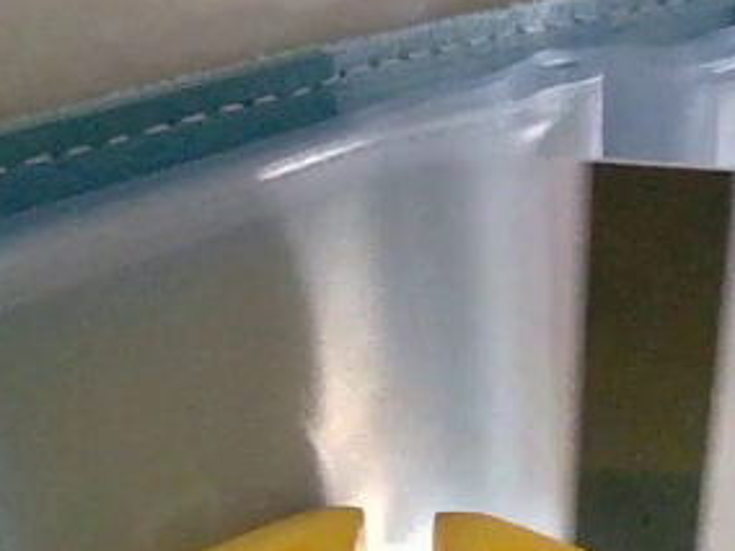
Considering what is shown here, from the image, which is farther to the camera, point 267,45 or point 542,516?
point 542,516

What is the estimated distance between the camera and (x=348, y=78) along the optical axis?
0.276 ft

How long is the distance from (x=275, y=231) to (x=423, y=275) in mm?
15

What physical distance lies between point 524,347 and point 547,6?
0.03m

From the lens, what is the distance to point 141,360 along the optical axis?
8.3 cm

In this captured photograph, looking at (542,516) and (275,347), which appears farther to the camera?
(542,516)

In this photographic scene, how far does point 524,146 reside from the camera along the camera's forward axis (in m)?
0.09

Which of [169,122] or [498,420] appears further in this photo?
[498,420]

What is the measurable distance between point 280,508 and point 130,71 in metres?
0.04

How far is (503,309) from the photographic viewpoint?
0.321 feet

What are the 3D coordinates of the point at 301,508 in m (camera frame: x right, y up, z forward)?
(-0.006, -0.021, 0.096)

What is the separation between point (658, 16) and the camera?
97 millimetres

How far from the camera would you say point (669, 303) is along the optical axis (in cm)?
9.0

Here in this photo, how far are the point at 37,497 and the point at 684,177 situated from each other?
0.194 ft

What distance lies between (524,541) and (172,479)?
3.0 centimetres

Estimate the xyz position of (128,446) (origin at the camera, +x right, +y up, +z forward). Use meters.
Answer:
(-0.020, -0.014, 0.085)

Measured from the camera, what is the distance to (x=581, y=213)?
3.71 inches

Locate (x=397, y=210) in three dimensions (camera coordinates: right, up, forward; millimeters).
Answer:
(3, 6, 89)

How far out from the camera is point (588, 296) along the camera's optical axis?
0.10m

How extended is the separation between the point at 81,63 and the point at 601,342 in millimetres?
53

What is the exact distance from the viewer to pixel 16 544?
8.3 cm
